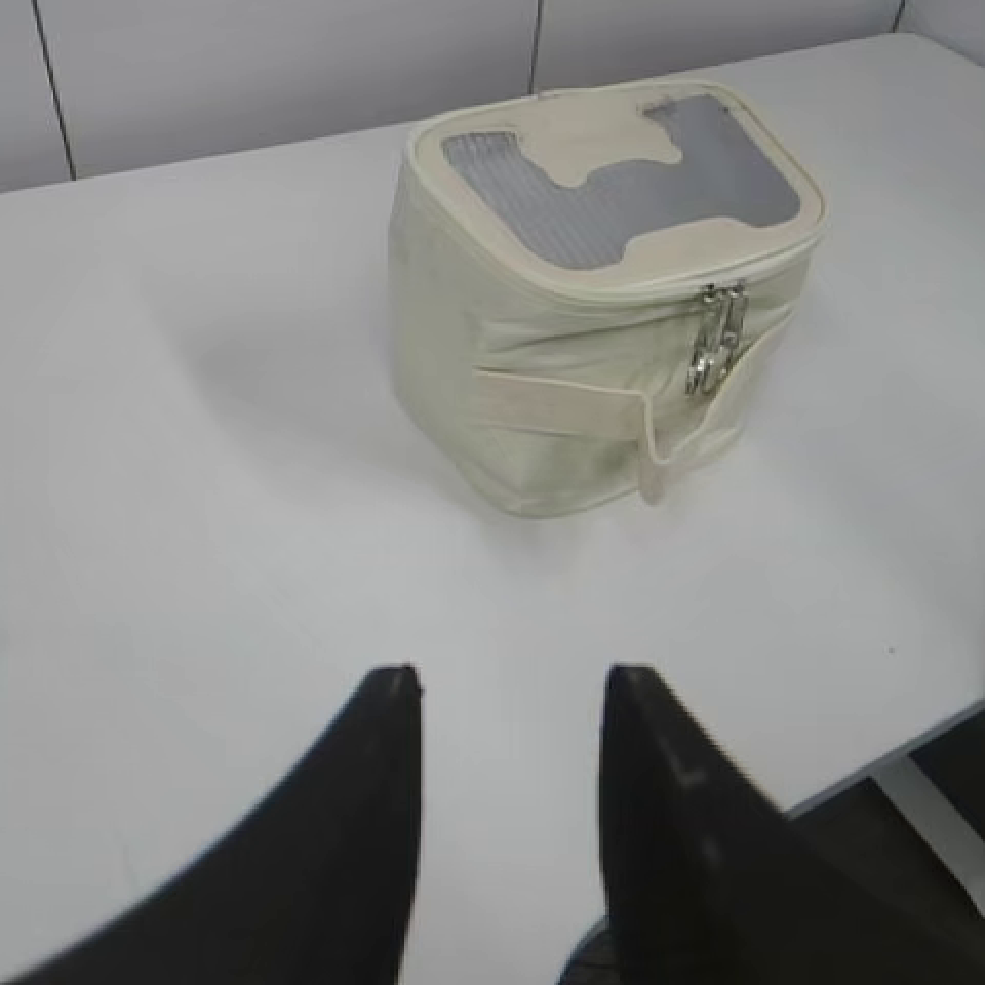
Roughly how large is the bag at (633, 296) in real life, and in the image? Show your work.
Physical span ≈ 19.9 cm
Opposite edges: (395, 309), (801, 288)
Span in pixels = √((801 - 395)² + (309 - 288)²) = 407 px
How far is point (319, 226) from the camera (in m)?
0.678
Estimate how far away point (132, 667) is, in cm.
43.7
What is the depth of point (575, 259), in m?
0.436
